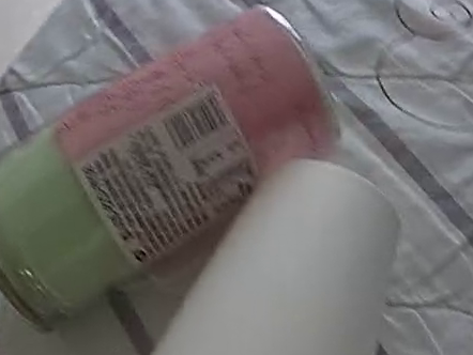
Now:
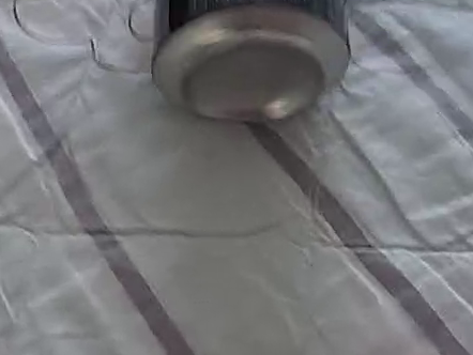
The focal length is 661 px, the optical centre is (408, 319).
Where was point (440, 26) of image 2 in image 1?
out of view
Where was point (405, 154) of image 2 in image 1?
out of view
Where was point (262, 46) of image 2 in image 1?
out of view
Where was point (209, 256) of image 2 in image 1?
out of view
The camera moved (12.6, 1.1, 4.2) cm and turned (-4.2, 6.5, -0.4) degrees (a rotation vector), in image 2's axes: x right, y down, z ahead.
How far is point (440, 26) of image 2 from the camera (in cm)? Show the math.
In image 1: out of view, so can't triangulate
Depth ≈ 24.0 cm
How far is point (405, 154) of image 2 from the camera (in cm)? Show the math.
In image 1: out of view, so can't triangulate
Depth ≈ 22.3 cm
